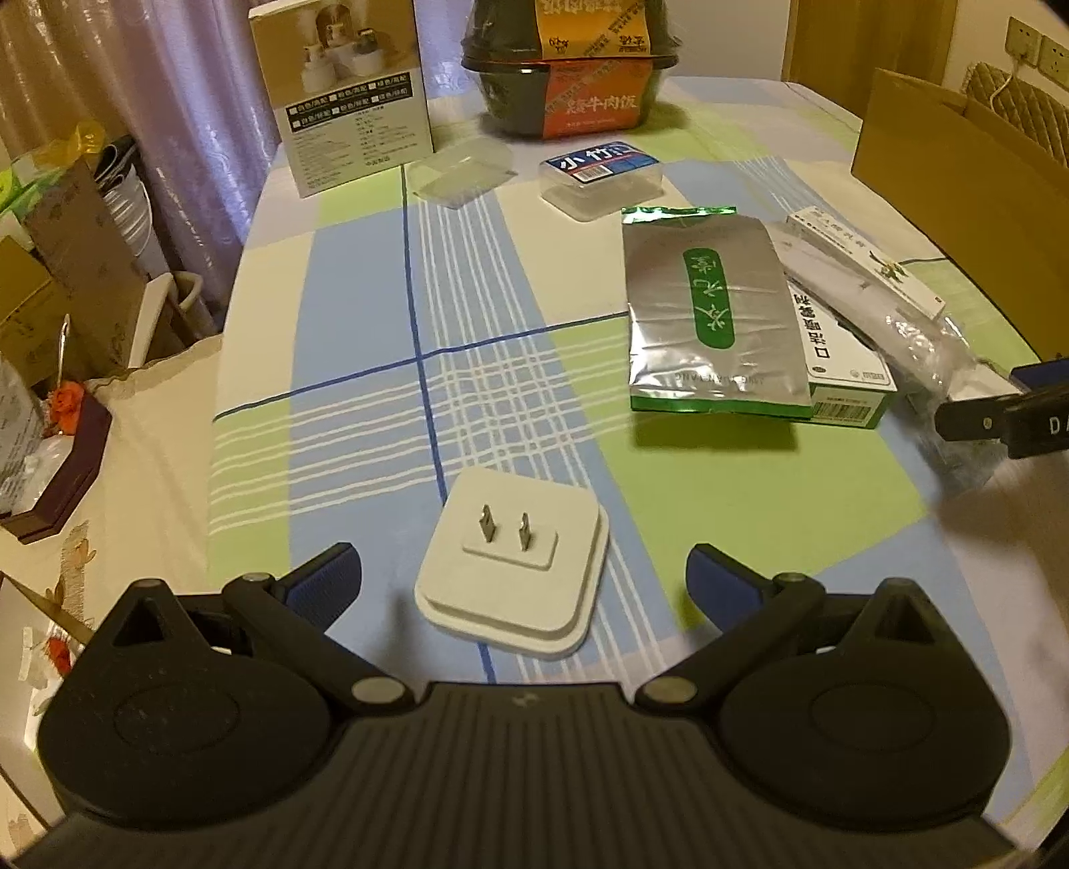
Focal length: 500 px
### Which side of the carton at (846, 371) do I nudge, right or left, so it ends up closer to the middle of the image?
Right

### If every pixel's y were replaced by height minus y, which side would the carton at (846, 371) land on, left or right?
Right

